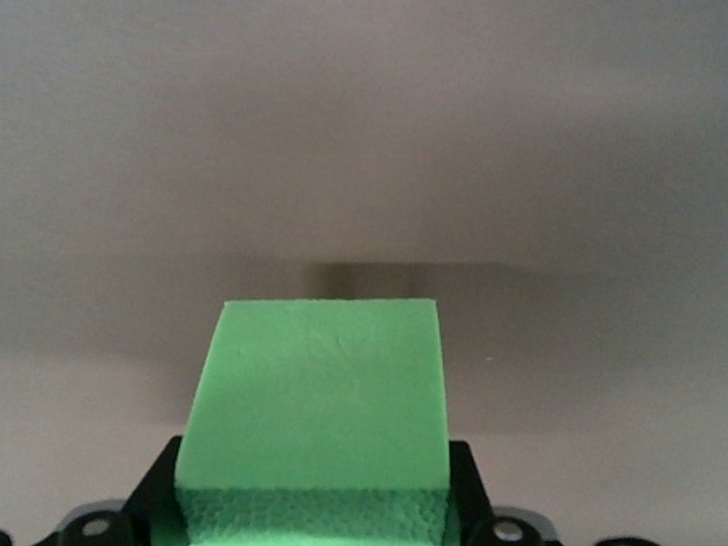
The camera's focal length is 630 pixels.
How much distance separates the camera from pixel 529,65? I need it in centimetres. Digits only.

16.6

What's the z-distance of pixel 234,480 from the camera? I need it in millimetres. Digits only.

134

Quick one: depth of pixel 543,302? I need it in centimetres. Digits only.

21.1

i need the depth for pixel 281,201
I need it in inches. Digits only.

7.5

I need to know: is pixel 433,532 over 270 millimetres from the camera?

no

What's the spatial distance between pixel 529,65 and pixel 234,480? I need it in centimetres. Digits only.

12.7

